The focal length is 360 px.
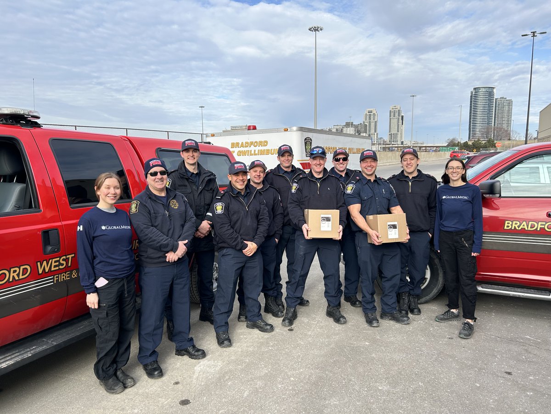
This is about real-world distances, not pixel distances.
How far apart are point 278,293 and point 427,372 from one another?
6.04ft

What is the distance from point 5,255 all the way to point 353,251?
132 inches

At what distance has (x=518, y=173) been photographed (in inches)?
150

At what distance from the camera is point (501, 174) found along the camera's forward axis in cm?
385

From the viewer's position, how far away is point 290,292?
13.1ft

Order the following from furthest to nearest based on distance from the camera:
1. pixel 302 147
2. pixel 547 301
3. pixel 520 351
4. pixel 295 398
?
1. pixel 302 147
2. pixel 547 301
3. pixel 520 351
4. pixel 295 398

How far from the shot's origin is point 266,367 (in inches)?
118

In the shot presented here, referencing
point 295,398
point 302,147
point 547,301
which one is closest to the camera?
point 295,398

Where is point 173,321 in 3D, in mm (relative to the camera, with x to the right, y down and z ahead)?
(-900, 1010, 3205)

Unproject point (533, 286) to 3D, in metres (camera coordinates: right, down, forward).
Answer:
(2.64, 0.81, 3.70)

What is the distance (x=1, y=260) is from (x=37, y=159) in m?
0.78

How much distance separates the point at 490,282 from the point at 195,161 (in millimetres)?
3368

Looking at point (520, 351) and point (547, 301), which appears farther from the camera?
point (547, 301)

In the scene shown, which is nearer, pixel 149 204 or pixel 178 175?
pixel 149 204

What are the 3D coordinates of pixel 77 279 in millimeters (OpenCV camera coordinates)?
(-1513, 556, 2766)

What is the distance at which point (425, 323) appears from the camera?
3.83m

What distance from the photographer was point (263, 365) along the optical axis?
3045mm

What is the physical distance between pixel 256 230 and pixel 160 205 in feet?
3.51

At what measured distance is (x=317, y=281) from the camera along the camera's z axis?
5.25 metres

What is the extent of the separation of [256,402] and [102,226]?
1.64 metres

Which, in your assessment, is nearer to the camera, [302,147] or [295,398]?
[295,398]

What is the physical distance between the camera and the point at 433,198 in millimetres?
3904

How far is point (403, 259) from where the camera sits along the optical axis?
402 cm
